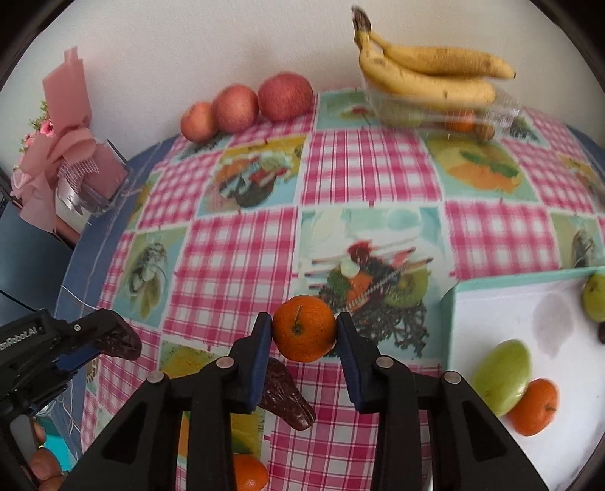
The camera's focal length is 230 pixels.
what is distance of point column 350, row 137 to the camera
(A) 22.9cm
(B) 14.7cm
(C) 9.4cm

A

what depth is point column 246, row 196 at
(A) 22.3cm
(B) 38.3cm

A

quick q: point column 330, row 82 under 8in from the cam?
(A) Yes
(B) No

B

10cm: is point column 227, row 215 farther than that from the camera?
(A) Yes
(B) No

A

